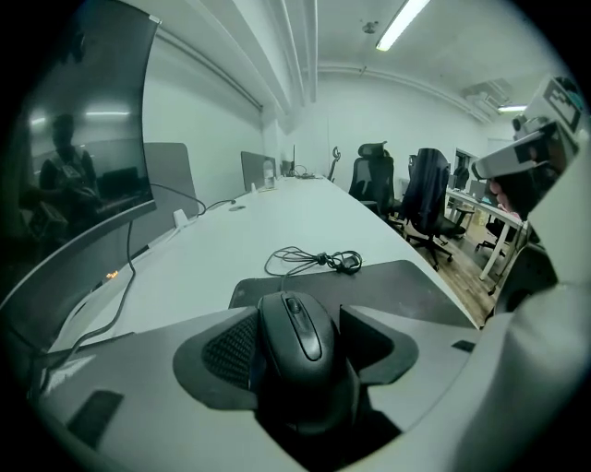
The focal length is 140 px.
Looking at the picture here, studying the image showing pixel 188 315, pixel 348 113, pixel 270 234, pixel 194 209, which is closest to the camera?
pixel 188 315

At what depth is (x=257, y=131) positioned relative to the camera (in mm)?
1465

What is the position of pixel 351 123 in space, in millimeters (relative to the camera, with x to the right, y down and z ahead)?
(1035, -2122, 2096)

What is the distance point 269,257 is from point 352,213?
299 mm

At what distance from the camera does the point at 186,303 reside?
0.134m

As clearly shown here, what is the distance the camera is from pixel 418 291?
0.132 meters

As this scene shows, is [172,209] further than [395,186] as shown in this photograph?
No

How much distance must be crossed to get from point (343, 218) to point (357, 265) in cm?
20.7

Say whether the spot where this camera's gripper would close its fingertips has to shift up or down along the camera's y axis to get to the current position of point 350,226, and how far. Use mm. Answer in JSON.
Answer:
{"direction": "up", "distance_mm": 78}

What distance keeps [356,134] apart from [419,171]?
1.770m

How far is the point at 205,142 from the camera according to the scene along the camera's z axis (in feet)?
2.321

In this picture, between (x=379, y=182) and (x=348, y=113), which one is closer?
(x=379, y=182)

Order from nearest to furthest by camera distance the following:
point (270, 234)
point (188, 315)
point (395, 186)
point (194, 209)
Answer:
point (188, 315) → point (270, 234) → point (194, 209) → point (395, 186)

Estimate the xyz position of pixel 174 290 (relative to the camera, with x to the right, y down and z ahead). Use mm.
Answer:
(-168, 75, 149)

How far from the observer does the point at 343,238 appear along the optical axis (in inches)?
10.46

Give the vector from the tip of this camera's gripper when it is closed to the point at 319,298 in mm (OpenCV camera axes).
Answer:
(18, 14, 34)

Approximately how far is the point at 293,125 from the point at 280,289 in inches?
118.61

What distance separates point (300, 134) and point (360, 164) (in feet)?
5.365

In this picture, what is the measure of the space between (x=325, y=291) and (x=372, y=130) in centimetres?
318.5

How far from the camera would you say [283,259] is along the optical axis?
0.701ft

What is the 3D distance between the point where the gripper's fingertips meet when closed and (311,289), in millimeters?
49

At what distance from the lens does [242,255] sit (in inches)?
8.88

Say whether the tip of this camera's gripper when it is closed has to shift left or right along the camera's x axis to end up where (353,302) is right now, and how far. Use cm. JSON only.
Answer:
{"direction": "right", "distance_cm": 5.2}

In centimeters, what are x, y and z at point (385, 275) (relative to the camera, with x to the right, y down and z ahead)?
(12.0, 5.2, 16.5)

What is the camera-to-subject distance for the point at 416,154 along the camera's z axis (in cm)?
211.7

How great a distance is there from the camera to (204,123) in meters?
0.657

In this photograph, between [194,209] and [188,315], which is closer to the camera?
[188,315]
